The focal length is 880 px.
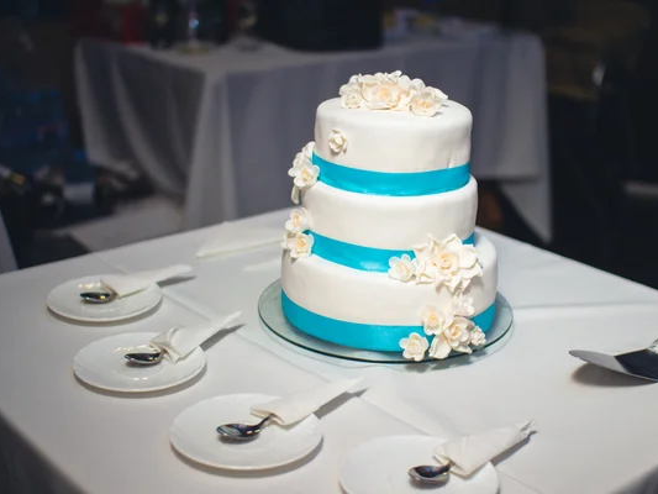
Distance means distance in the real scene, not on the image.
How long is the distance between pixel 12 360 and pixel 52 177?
4.61ft

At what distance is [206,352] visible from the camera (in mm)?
1188

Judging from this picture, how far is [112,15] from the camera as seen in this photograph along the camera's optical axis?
320 centimetres

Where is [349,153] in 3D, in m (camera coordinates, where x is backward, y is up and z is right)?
(-1.18, 0.12, 0.03)

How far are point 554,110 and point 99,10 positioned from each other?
2248 millimetres

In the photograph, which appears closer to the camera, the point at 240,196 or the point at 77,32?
the point at 240,196

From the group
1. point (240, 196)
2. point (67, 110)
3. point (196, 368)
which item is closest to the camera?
point (196, 368)

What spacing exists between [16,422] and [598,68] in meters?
3.83

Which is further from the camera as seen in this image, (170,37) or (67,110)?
(67,110)

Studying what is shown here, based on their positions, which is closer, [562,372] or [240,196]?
[562,372]

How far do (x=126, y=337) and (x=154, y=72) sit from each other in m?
1.91

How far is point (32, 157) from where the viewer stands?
2481 mm

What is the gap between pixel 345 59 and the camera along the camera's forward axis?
2964 millimetres

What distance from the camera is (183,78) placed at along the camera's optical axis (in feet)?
9.08

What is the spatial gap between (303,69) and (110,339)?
6.03 feet

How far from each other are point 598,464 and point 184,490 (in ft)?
1.44

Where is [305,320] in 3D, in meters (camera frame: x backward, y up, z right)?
(-1.24, -0.10, -0.03)

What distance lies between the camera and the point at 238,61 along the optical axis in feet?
9.37

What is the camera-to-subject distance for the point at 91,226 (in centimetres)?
245

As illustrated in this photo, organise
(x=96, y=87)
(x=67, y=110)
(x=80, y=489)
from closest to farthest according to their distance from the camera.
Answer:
(x=80, y=489), (x=96, y=87), (x=67, y=110)

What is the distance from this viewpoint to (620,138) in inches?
161

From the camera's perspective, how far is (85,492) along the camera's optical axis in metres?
0.87

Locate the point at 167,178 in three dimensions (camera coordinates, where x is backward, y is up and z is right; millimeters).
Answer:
(-3050, 237, -559)
